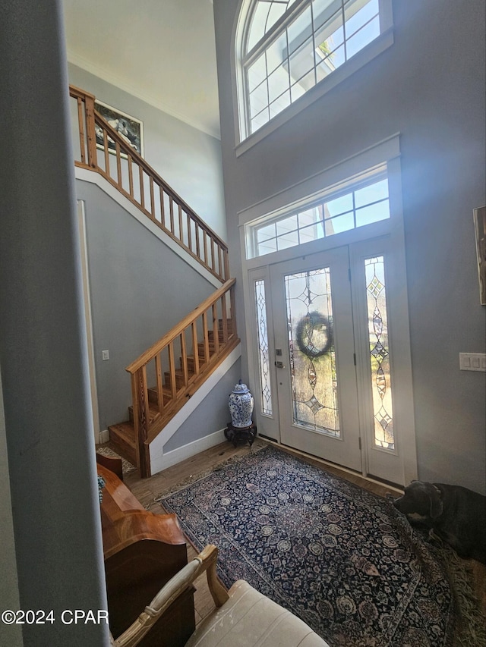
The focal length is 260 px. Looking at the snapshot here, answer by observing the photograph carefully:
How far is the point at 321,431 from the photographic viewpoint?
2516 mm

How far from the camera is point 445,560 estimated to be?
1479 mm

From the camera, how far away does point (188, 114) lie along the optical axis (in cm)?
516

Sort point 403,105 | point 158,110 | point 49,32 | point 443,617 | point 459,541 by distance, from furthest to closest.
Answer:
1. point 158,110
2. point 403,105
3. point 459,541
4. point 443,617
5. point 49,32

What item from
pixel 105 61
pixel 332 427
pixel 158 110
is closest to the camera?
pixel 332 427

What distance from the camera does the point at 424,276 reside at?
6.00 ft

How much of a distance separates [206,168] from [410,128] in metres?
4.56

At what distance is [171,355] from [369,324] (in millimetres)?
1825

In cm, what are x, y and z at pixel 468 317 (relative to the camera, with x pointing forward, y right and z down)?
(167, 142, -4)

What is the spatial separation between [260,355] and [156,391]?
4.24ft

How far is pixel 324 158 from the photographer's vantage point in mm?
2322

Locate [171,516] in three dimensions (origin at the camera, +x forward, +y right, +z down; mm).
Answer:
(1145, -307, 838)

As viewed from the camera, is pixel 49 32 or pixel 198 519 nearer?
pixel 49 32

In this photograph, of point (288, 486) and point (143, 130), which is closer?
point (288, 486)

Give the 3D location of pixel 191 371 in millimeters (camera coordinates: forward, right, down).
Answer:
(3357, -651, 607)

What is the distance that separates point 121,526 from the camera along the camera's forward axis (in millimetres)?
934

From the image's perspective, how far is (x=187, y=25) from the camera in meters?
3.72

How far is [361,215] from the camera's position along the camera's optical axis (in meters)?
2.19

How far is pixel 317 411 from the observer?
2545 mm

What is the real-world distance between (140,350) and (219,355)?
1105mm

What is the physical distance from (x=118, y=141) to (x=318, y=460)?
175 inches

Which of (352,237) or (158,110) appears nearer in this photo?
(352,237)

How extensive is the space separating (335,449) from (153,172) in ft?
13.2
